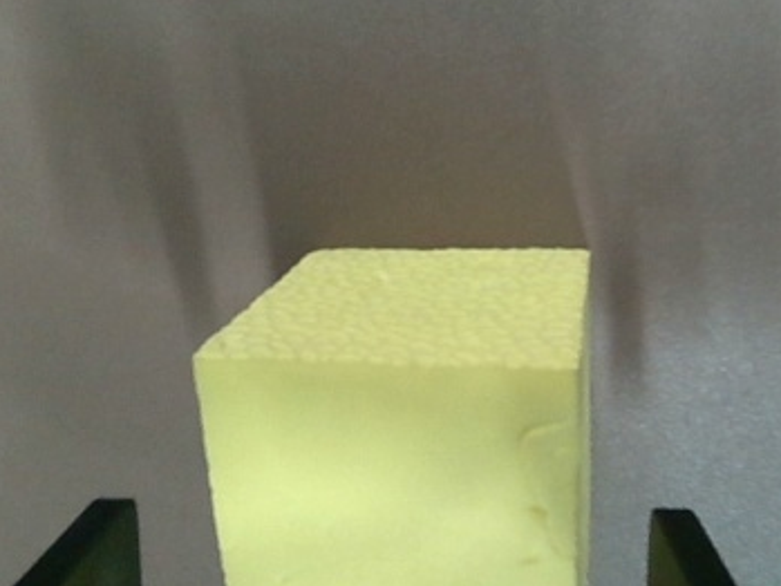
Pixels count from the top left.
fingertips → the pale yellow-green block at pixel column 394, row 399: 5.1 cm
